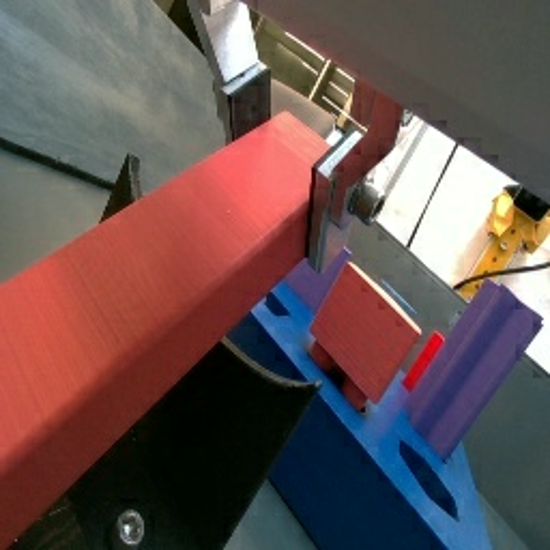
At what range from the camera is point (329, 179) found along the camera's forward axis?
10.4 cm

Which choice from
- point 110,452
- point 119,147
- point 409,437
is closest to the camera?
point 110,452

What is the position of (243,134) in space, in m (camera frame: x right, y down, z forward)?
(-0.010, -0.044, 0.139)

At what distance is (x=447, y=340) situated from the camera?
0.259 meters

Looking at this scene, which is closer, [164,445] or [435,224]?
[164,445]

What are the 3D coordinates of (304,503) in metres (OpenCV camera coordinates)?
(0.019, 0.094, 0.182)

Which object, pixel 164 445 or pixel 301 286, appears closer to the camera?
pixel 164 445

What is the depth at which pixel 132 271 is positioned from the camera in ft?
0.313

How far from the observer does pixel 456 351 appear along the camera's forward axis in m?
0.243

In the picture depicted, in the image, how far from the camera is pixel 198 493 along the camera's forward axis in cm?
12.8

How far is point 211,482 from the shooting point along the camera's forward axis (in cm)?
12.6

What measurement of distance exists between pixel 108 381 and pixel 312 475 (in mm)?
132

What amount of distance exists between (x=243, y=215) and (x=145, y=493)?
8.8cm

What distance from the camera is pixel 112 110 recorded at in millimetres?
344

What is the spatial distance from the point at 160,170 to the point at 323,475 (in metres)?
0.319

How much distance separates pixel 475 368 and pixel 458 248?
0.406 m

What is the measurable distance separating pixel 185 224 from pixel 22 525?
0.072 meters

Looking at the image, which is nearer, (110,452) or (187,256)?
(187,256)

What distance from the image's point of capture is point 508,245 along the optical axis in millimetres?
509

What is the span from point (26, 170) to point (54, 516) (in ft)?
0.744

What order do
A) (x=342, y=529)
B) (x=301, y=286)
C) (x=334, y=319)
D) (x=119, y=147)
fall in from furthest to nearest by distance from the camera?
(x=119, y=147), (x=301, y=286), (x=334, y=319), (x=342, y=529)

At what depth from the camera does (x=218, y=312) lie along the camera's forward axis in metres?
0.103

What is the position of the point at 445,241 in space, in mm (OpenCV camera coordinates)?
(316, -44, 596)
